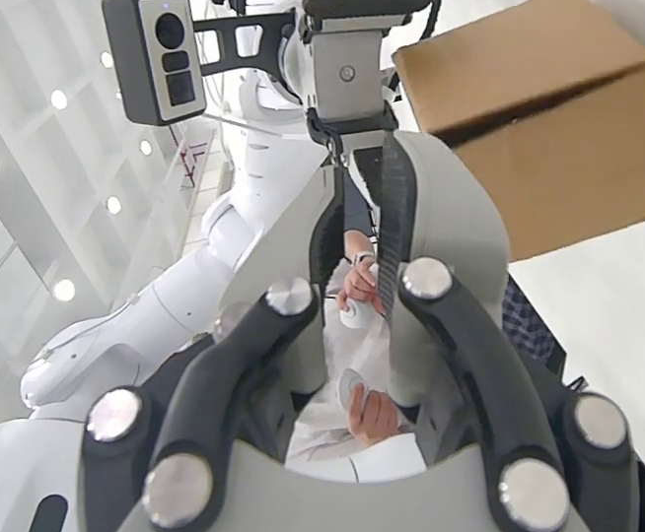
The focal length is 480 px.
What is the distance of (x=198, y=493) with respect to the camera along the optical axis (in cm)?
6.1

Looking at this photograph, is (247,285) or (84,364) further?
(84,364)

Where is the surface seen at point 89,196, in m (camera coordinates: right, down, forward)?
(-2.638, -0.804, 5.539)

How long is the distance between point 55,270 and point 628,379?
224.98 inches

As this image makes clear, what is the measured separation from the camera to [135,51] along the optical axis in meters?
0.225

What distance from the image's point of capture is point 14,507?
16.79 inches

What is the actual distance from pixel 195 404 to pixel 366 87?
0.205 metres

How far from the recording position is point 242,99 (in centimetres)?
39.5

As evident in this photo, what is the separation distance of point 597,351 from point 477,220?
29.0 cm

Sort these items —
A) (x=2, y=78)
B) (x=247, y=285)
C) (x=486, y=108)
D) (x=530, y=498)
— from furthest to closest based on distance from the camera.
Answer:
1. (x=2, y=78)
2. (x=486, y=108)
3. (x=247, y=285)
4. (x=530, y=498)

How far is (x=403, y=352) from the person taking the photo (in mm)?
84

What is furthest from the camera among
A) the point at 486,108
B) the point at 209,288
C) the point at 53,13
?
the point at 53,13

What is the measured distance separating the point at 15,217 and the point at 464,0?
5535mm

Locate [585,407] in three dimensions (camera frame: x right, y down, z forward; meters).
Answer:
(0.039, 0.021, 0.071)

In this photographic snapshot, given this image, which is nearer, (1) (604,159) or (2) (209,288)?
(1) (604,159)

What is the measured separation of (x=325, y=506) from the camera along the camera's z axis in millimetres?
63

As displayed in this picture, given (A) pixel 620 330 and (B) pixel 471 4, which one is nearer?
(A) pixel 620 330

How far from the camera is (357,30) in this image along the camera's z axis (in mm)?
214

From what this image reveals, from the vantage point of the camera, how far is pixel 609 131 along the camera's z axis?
15.3 cm

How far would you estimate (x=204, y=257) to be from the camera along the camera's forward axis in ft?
1.946

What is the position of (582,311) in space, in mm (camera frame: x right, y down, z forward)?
(184, 34, 325)

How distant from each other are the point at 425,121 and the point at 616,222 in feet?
0.312

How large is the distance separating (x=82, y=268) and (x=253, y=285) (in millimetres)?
5664
